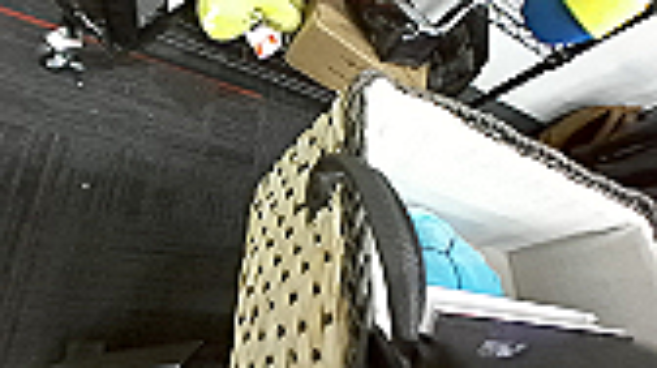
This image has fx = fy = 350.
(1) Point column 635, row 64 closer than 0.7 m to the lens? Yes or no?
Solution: no
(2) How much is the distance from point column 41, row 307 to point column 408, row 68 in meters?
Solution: ~0.908 m
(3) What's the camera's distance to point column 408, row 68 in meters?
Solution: ~0.850 m
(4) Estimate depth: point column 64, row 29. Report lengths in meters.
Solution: ~0.690 m
